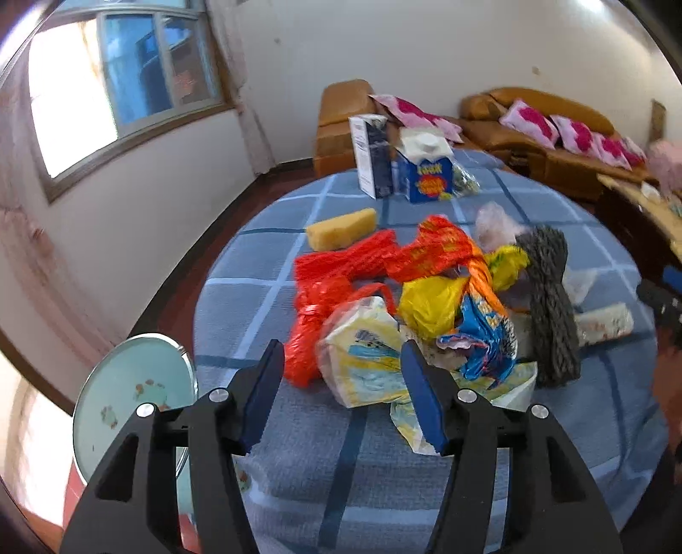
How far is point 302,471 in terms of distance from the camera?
0.124 meters

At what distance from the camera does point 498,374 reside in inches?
5.07

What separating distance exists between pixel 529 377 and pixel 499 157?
1.837m

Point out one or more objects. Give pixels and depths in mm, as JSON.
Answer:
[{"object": "red plastic bag", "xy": [307, 337], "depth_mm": 175}, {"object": "yellow sponge", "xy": [341, 228], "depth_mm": 294}, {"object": "yellow bag", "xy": [431, 298], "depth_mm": 170}, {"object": "crumpled pale yellow printed wrapper", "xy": [367, 362], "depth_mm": 146}, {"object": "grey knitted cloth", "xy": [550, 303], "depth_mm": 142}, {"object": "round table", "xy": [264, 460], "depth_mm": 131}]

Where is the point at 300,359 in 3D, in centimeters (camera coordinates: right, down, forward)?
(-2.7, 5.3, 17.0)

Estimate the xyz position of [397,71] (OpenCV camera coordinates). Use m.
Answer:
(0.516, -1.916, 1.809)

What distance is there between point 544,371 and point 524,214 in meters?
0.273

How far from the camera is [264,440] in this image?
0.145 meters

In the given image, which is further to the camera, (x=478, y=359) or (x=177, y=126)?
(x=177, y=126)

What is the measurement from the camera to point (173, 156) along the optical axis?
1.261 m

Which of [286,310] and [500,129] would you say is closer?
[286,310]

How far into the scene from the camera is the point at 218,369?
19.6cm

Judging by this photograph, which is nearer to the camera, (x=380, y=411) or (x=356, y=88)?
(x=380, y=411)

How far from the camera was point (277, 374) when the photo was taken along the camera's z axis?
102 millimetres

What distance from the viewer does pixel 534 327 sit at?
14.9cm

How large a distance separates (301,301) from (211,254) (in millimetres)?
1663

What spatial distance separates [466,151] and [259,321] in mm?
1272

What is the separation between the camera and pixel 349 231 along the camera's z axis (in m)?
0.297
